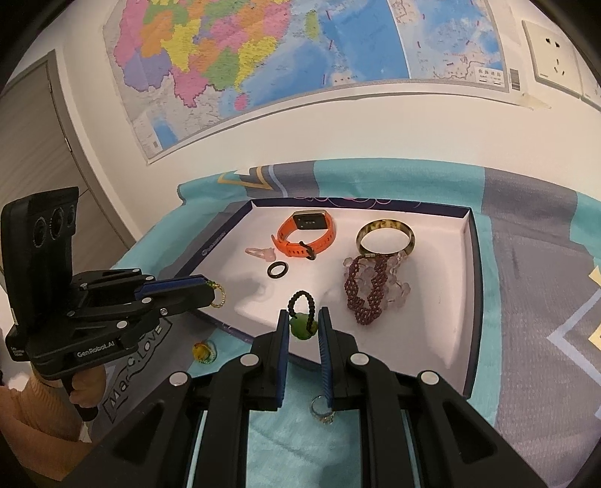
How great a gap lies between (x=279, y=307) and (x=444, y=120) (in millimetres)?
297

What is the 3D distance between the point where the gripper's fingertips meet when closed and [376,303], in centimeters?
7.0

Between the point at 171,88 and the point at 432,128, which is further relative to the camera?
the point at 171,88

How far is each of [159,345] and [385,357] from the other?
235 millimetres

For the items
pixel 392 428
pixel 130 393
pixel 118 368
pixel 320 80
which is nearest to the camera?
pixel 392 428

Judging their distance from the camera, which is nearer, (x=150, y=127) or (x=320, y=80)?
(x=320, y=80)

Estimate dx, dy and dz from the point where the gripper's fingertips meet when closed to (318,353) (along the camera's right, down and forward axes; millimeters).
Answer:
(11, 35, 37)

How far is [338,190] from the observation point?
1.126 feet

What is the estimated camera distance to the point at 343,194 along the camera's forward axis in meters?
0.34

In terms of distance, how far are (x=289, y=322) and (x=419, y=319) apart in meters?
0.11

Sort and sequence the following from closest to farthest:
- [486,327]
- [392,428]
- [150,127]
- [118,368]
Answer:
1. [392,428]
2. [486,327]
3. [118,368]
4. [150,127]

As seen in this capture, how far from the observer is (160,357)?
20.1cm

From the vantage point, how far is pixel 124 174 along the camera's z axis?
77.4 centimetres

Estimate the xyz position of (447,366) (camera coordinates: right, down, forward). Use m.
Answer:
(0.102, 0.075, 0.125)

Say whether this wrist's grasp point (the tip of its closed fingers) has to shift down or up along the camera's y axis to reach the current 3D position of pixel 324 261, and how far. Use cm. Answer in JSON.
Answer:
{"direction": "up", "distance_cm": 3.5}

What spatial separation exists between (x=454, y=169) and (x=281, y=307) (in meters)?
0.27

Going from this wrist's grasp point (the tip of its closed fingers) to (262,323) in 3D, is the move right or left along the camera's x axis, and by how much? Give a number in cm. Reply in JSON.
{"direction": "left", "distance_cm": 3.7}

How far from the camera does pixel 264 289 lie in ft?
0.76

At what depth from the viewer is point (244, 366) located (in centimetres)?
7.4

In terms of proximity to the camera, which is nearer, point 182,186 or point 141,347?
point 141,347

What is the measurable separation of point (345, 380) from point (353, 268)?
0.448 ft

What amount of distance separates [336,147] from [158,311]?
31.5 centimetres

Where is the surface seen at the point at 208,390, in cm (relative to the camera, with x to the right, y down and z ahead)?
(-3.3, 4.7, 6.7)

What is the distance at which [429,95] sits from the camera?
0.648 ft

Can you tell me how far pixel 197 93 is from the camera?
0.34 metres

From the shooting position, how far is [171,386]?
0.197ft

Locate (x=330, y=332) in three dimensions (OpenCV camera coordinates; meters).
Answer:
(0.012, 0.032, 0.097)
